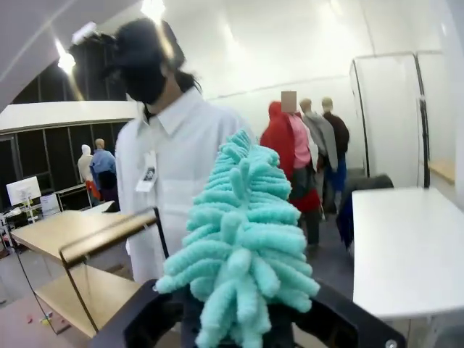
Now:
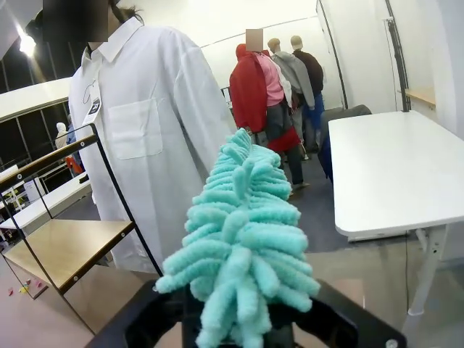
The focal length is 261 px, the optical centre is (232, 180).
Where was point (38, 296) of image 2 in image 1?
[61, 332]
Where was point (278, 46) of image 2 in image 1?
[309, 106]
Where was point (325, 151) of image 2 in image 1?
[344, 219]
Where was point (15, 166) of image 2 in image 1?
[35, 178]
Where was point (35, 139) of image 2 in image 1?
[58, 155]
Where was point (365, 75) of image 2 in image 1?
[389, 141]
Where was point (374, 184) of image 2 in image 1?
[391, 272]
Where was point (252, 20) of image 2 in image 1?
[286, 74]
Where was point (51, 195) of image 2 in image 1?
[71, 220]
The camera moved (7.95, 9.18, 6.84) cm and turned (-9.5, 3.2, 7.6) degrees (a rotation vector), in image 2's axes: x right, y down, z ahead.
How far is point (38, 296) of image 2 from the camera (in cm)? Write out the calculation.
In image 1: (61, 332)
Lens distortion: too large to triangulate
Depth ≈ 55.3 cm
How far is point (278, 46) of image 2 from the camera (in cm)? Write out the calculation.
In image 1: (309, 106)
Lens distortion: too large to triangulate
Depth ≈ 272.9 cm
